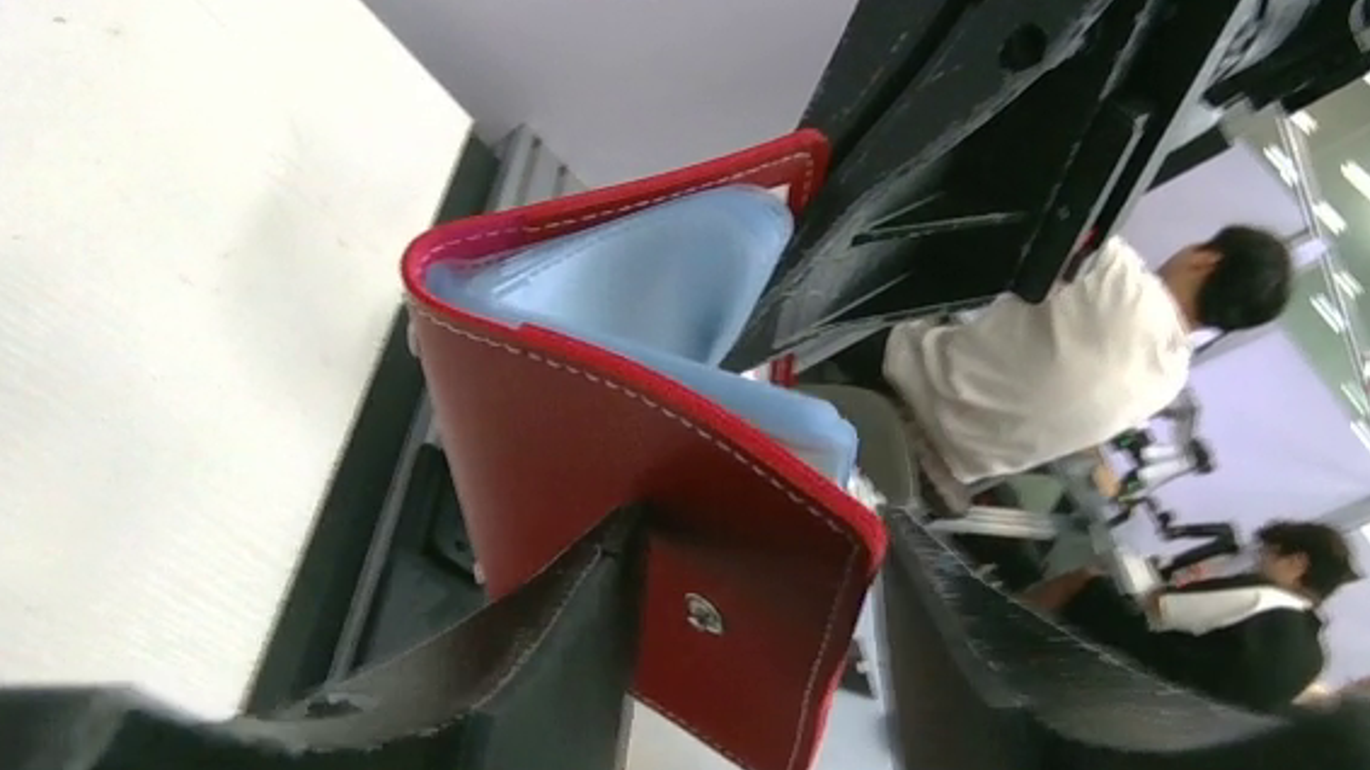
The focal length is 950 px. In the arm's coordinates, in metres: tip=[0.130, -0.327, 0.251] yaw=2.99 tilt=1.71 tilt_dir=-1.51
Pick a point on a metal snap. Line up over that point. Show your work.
Metal snap: at (705, 608)
Where the gripper would land: below the picture
Error right in the picture ≈ 0.003 m
Error up in the picture ≈ -0.010 m (measured parallel to the ground, though from here the point appears above the landing spot)
Picture right, in the arm's axes = (cos(yaw), sin(yaw)) = (cos(2.99), sin(2.99)) = (-0.989, 0.151)
Picture up, in the arm's axes = (-sin(yaw), cos(yaw)) = (-0.151, -0.989)
Move = error right · picture right + error up · picture up = 0.003 · (-0.989, 0.151) + (-0.010) · (-0.151, -0.989) = (-0.001, 0.010) m
Goal = tip + move = (0.130, -0.327) + (-0.001, 0.010) = (0.129, -0.317) m
Length of the move = √((-0.001)² + 0.010²) = 0.010 m
Lined up to begin with (within 0.02 m)? 0.010 < 0.02, so yes
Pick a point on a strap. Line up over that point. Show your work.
Strap: at (741, 654)
Where the gripper would land: below the picture
Error right in the picture ≈ 0.012 m
Error up in the picture ≈ -0.013 m (measured parallel to the ground, though from here the point appears above the landing spot)
Picture right, in the arm's axes = (cos(yaw), sin(yaw)) = (cos(2.99), sin(2.99)) = (-0.989, 0.151)
Picture up, in the arm's axes = (-sin(yaw), cos(yaw)) = (-0.151, -0.989)
Move = error right · picture right + error up · picture up = 0.012 · (-0.989, 0.151) + (-0.013) · (-0.151, -0.989) = (-0.010, 0.015) m
Goal = tip + move = (0.130, -0.327) + (-0.010, 0.015) = (0.120, -0.312) m
Length of the move = √((-0.010)² + 0.015²) = 0.018 m
Lined up to begin with (within 0.02 m)? 0.018 < 0.02, so yes
